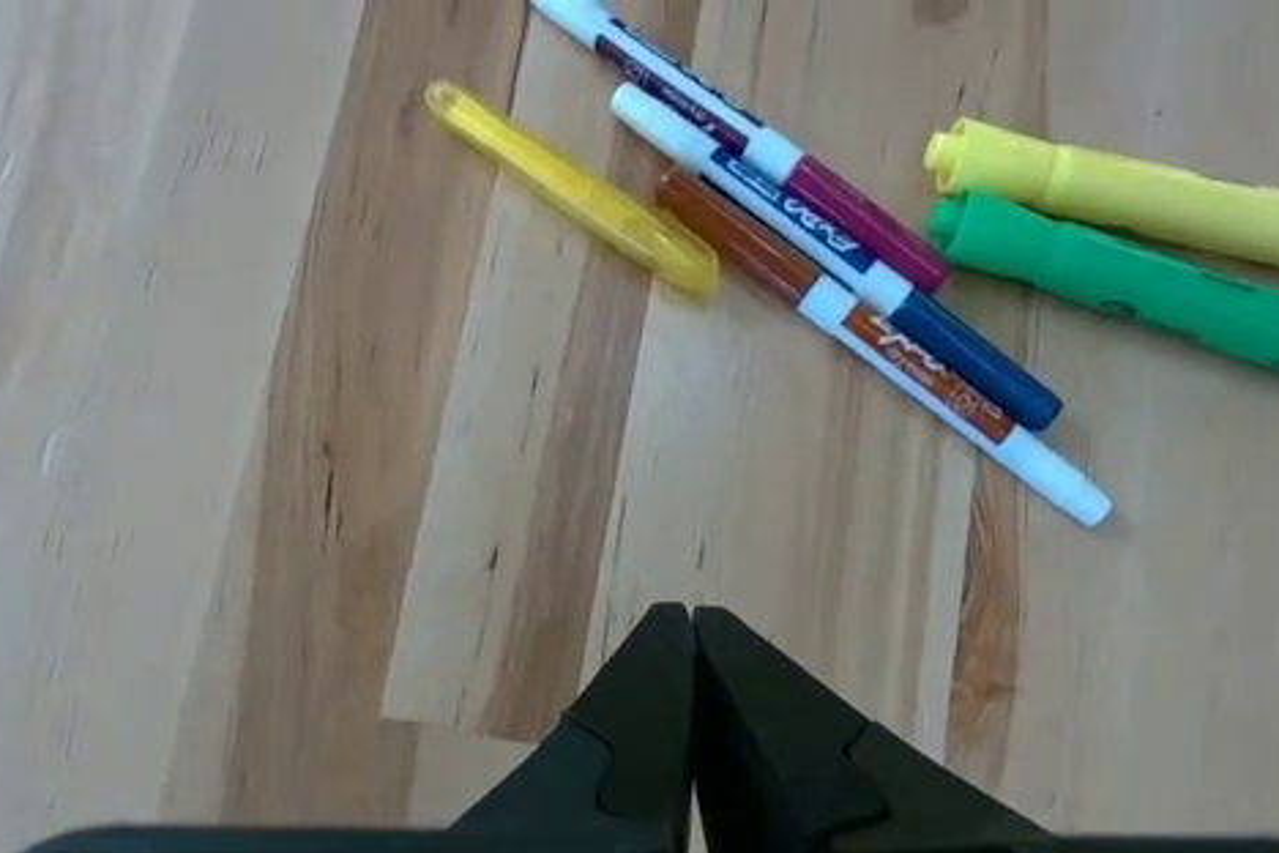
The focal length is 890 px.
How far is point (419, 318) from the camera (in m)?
0.220
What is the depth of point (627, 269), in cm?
22.5
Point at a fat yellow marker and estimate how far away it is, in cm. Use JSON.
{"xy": [1171, 203], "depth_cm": 22.0}
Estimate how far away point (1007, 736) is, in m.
0.210
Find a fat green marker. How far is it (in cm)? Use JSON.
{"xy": [1176, 291], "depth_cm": 21.6}
